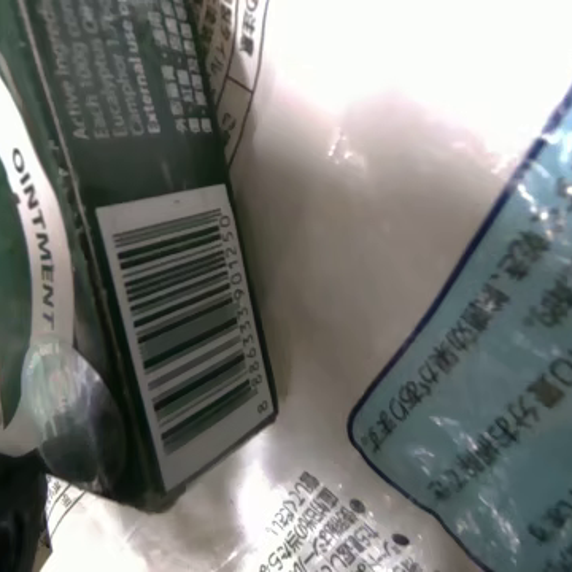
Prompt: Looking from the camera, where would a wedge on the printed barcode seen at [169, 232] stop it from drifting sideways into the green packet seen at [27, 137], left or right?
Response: left

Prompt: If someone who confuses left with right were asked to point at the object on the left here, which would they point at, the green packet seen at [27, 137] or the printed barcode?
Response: the printed barcode

